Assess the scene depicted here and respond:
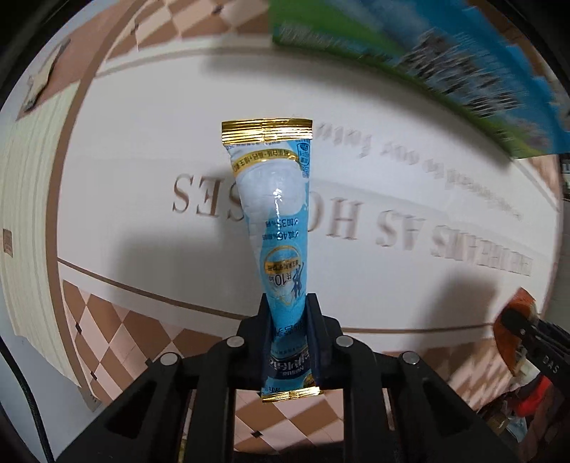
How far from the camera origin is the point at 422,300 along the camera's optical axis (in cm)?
15.6

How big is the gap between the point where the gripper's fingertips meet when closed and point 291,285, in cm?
4.5

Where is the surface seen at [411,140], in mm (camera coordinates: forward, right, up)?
(141, 100, 82)

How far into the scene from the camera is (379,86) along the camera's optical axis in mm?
135

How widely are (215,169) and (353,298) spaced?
0.13 metres

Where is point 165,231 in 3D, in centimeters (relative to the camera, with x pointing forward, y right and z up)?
(14.1, -8.8, 0.8)

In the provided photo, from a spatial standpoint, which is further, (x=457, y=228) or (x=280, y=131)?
(x=457, y=228)

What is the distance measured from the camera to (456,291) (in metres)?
0.16

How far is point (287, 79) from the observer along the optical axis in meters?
0.13

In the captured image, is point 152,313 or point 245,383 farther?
point 152,313

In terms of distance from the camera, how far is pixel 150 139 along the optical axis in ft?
0.43

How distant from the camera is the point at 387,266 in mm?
151

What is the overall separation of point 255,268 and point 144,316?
0.356ft

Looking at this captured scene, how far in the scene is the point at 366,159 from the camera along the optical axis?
0.14m

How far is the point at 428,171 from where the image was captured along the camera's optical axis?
145mm

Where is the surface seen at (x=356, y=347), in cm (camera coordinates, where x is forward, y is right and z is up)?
(7.0, 2.5, -3.8)

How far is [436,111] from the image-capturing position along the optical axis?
0.454 ft

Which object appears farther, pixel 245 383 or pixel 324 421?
pixel 324 421

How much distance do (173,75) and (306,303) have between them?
0.665 ft

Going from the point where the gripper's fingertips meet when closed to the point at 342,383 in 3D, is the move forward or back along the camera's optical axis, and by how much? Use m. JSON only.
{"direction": "back", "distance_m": 0.070}

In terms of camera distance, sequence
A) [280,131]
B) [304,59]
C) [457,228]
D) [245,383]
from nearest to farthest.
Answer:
[245,383] → [280,131] → [304,59] → [457,228]

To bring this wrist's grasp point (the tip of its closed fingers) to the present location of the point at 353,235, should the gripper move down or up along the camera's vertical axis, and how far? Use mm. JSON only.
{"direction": "up", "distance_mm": 39}

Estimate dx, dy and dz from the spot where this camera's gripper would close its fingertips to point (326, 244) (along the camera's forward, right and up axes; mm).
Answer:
(17, 27, 34)

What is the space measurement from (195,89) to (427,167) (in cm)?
19.5

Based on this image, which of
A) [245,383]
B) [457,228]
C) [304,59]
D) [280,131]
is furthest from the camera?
[457,228]

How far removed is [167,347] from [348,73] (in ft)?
0.90
